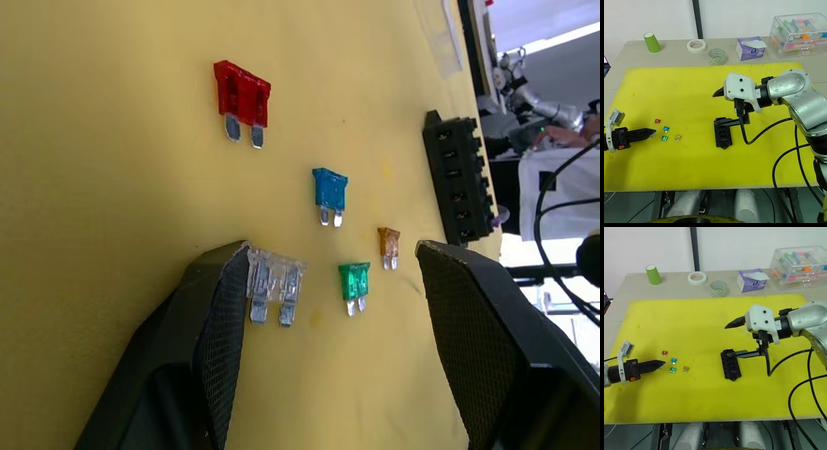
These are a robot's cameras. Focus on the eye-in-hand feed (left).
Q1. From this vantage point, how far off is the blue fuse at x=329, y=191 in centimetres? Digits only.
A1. 13.6

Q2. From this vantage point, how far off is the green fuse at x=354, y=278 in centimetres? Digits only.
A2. 14.0

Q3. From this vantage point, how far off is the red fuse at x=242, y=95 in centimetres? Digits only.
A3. 10.2

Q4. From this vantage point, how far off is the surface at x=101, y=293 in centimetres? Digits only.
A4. 6.6

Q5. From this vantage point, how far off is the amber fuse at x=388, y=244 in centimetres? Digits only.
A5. 17.5

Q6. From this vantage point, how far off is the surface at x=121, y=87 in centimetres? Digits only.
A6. 7.7

